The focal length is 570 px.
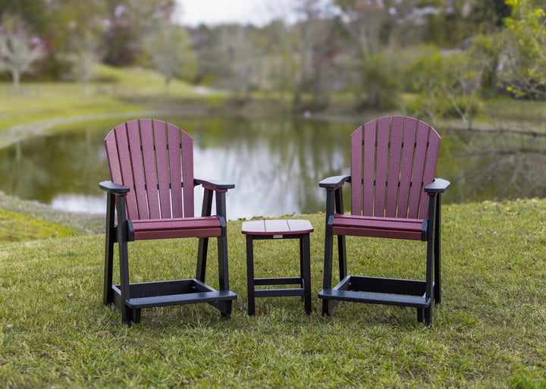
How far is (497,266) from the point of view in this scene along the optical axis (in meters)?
3.98

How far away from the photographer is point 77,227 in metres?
7.30

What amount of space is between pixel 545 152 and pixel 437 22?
25.8m

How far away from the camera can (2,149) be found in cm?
1811

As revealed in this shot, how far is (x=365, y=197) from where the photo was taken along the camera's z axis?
140 inches

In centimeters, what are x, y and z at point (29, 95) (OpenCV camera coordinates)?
(-1572, -641, 3678)

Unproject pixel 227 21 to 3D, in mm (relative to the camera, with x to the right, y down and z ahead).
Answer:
(-3968, -15204, 50156)

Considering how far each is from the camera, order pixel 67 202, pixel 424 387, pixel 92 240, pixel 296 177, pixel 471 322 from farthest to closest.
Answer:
pixel 296 177, pixel 67 202, pixel 92 240, pixel 471 322, pixel 424 387

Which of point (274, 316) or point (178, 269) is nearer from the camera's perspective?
point (274, 316)

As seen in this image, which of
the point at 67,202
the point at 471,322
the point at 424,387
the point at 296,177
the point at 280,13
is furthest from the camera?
the point at 280,13

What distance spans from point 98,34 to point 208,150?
1518 inches

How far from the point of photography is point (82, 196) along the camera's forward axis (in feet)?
36.5

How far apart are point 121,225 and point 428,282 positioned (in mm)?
1611

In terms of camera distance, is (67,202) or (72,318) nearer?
(72,318)

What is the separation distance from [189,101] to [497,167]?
1269 inches

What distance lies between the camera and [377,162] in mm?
3502

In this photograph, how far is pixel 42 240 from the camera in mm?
5406

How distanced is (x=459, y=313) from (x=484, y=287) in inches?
21.1

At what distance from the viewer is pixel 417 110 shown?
421 inches

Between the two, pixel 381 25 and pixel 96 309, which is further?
pixel 381 25

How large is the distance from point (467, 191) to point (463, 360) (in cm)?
828

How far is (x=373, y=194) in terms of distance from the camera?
3.54 m

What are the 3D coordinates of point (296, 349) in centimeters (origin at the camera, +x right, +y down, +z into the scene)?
(11, 73, 267)
